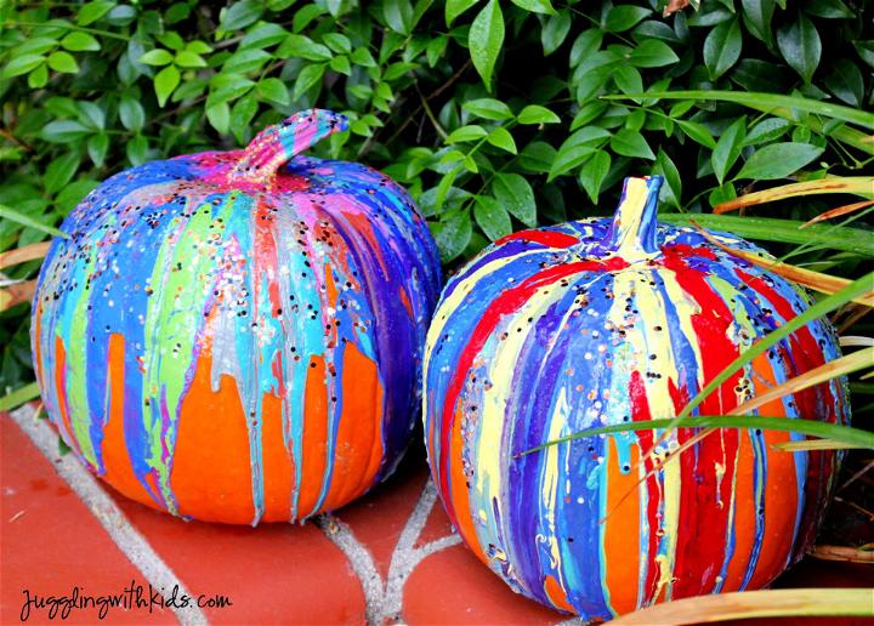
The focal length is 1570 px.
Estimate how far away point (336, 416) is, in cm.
86.9
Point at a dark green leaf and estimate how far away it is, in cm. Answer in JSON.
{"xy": [778, 160], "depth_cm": 87.9}
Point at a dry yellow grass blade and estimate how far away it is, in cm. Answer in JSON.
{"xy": [795, 272], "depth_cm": 79.9}
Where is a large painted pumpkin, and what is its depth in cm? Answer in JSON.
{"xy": [613, 370], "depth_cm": 76.5}
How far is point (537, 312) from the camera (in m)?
0.795
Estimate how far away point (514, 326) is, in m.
0.798
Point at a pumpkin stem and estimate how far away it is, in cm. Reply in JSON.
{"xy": [284, 143], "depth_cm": 91.0}
